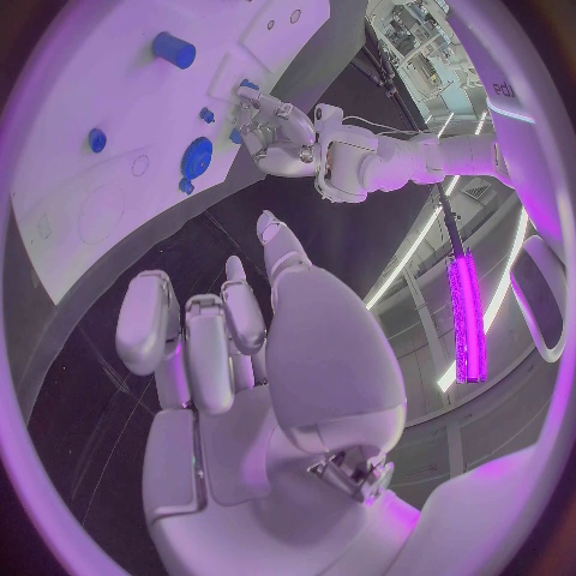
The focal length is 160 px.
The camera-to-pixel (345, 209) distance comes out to 40.7 inches.
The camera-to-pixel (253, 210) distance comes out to 36.4 inches.
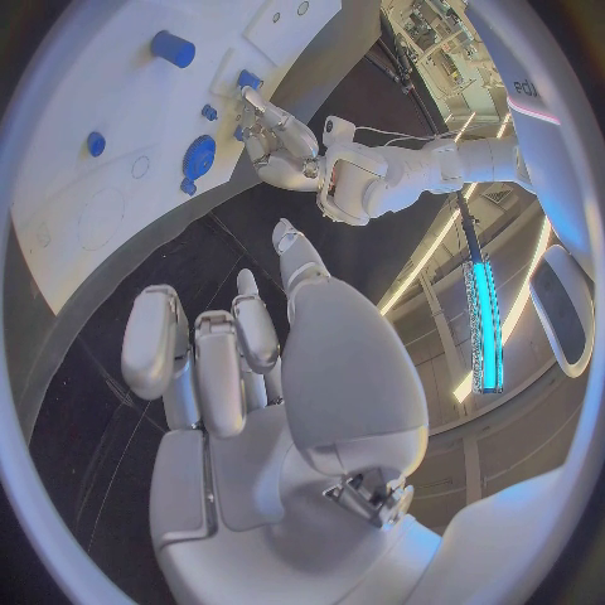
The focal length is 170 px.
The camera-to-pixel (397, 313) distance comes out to 113.4 inches.
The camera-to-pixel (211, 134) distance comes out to 7.6 inches.
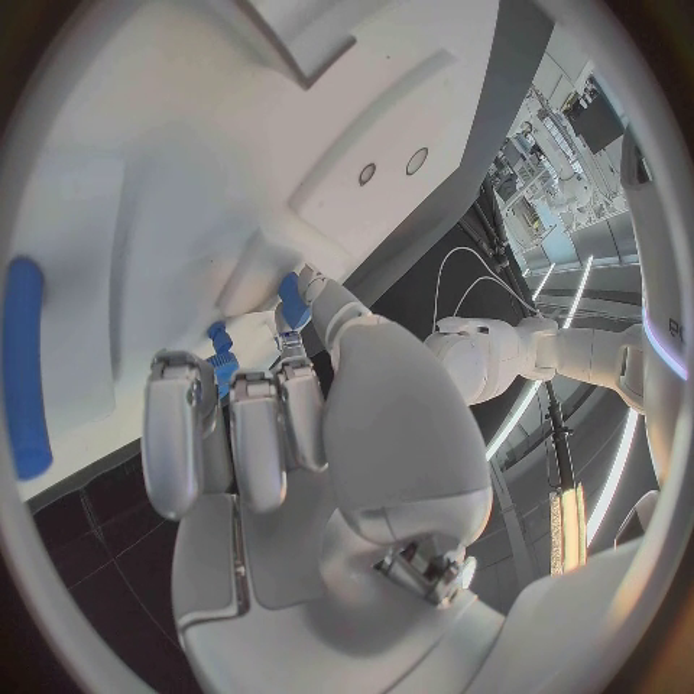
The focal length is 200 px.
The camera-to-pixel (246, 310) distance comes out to 4.9 inches.
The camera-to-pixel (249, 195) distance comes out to 2.7 inches.
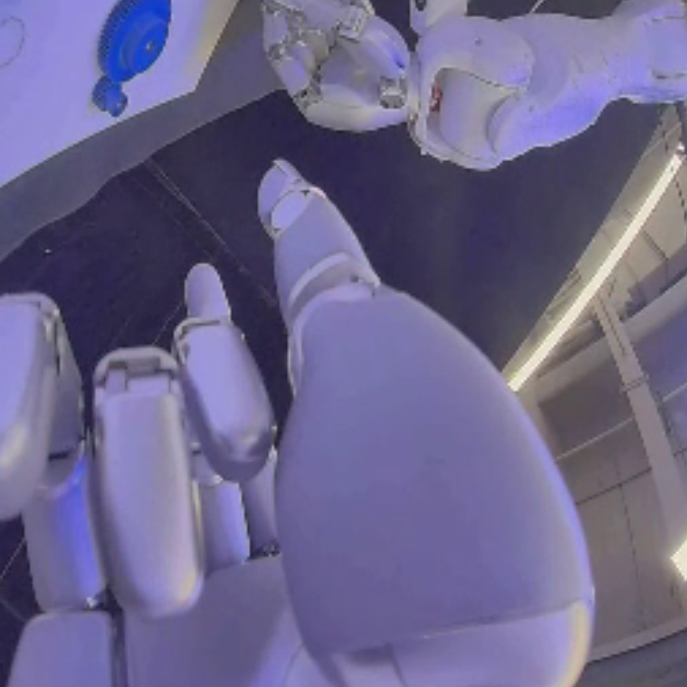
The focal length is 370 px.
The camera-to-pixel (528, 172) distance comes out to 43.2 inches.
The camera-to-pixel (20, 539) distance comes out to 18.7 inches.
